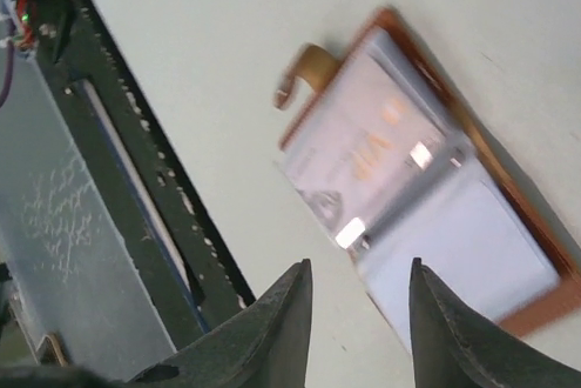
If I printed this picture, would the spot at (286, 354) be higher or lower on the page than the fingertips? lower
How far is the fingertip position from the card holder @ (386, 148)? 9.6 cm
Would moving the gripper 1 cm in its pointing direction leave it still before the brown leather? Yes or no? yes
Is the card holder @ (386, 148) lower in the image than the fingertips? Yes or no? no
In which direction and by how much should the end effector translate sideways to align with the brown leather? right: 8.3 cm
